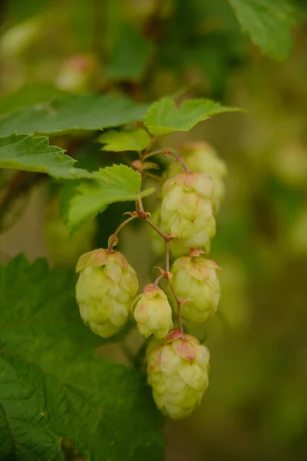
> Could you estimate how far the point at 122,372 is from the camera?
34.6 cm
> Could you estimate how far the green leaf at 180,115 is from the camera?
33.9 cm
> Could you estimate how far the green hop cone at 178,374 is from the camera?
30.6 cm
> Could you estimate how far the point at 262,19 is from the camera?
39.5 cm
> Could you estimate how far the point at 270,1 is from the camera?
40.2 cm
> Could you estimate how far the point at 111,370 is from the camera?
34.5 cm
